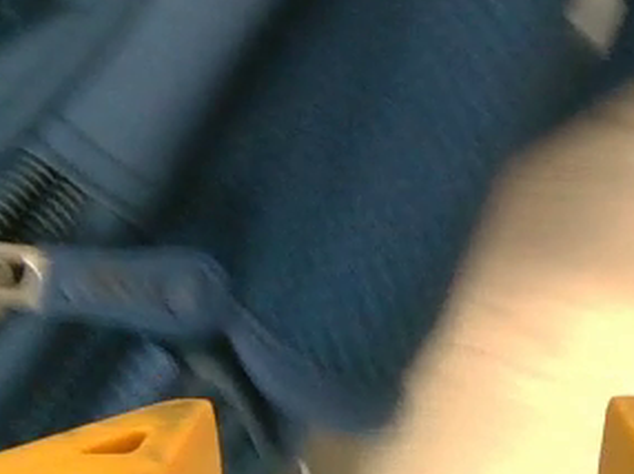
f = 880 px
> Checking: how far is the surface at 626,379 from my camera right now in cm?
Approximately 18.1 cm
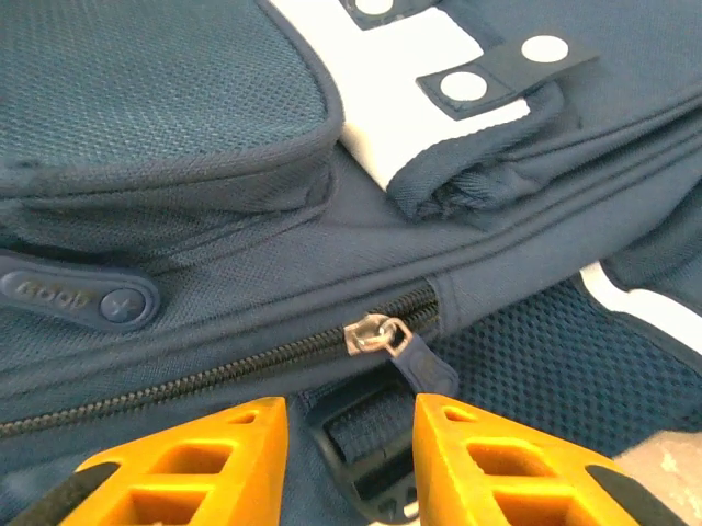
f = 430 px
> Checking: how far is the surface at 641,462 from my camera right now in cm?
Approximately 18.2 cm
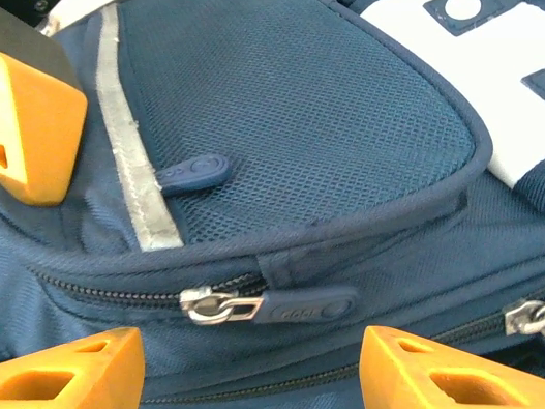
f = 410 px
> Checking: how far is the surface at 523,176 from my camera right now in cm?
Approximately 14.0 cm
